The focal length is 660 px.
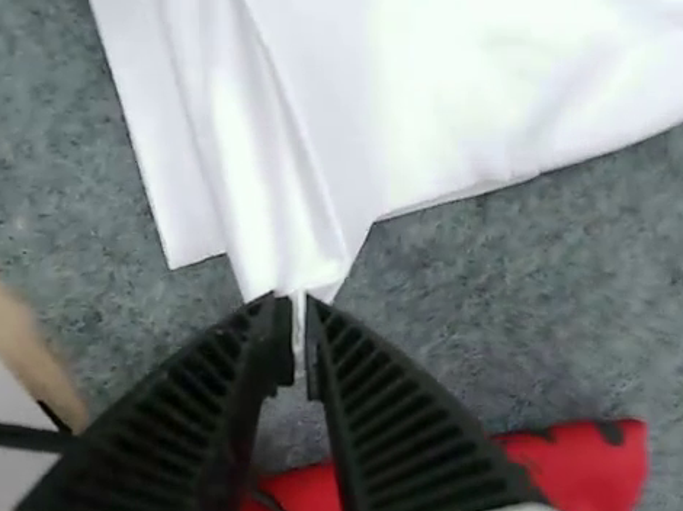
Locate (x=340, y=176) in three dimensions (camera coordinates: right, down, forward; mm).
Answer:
(0, -20, 166)

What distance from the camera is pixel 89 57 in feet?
0.475

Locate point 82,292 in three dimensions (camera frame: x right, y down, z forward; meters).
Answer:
(-0.066, 0.009, 0.165)

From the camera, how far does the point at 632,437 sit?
0.221 meters

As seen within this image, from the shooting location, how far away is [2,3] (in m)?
0.136

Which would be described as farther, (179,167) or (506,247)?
(506,247)

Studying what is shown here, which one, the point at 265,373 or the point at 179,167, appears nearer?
the point at 265,373

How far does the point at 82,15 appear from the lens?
14.1 centimetres

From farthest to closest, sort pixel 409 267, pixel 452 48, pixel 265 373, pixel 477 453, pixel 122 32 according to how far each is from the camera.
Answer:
pixel 409 267 → pixel 452 48 → pixel 122 32 → pixel 265 373 → pixel 477 453

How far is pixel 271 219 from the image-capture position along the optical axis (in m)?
0.163

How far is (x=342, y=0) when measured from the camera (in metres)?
0.154

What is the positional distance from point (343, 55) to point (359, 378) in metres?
0.084

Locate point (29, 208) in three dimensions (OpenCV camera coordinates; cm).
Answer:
(-7.4, -1.1, 15.4)

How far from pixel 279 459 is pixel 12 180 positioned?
111mm

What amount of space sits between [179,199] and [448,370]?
0.099m

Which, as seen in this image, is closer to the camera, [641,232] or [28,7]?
[28,7]

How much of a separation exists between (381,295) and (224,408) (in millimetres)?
93

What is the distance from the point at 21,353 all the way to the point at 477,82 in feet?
0.445

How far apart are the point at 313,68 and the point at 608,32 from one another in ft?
0.258

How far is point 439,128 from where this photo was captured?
0.558 feet

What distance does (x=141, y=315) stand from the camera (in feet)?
0.563

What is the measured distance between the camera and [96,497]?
83 mm

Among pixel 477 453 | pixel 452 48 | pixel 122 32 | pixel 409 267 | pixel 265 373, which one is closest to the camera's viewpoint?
pixel 477 453
